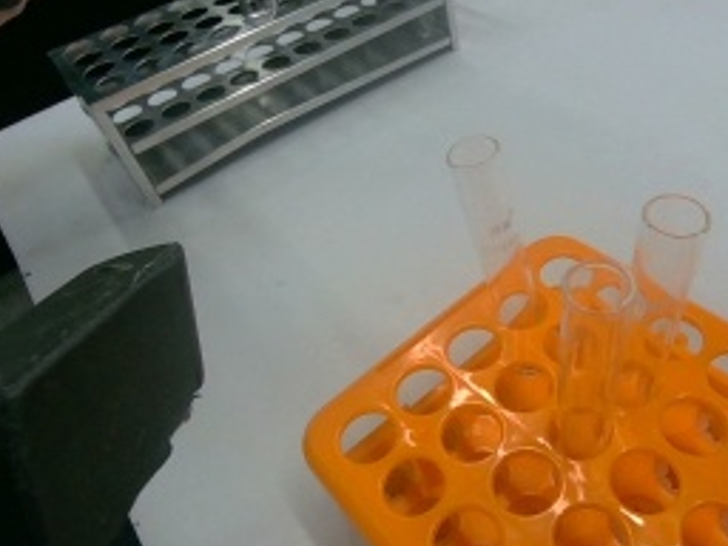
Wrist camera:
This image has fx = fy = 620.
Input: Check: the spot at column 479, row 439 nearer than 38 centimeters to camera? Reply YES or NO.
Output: YES
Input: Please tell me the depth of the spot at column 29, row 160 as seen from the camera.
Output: ~48.3 centimeters
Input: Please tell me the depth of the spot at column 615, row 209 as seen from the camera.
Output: ~29.9 centimeters
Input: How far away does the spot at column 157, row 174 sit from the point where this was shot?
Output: ~39.5 centimeters
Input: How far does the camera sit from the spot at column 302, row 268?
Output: ~32.7 centimeters
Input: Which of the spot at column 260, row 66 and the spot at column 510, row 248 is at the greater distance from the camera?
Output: the spot at column 260, row 66
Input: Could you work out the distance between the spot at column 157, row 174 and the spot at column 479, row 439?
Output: ~28.6 centimeters
